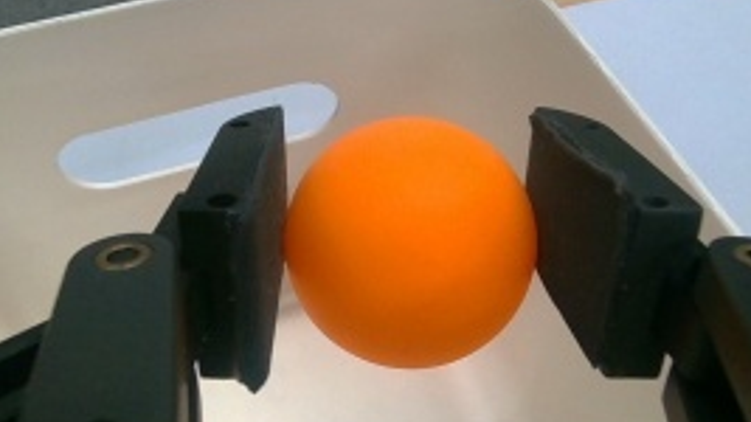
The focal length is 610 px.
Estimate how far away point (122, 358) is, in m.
0.060
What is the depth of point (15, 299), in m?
0.198
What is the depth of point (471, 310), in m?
0.103
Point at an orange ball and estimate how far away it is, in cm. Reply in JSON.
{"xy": [412, 243], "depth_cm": 10.0}
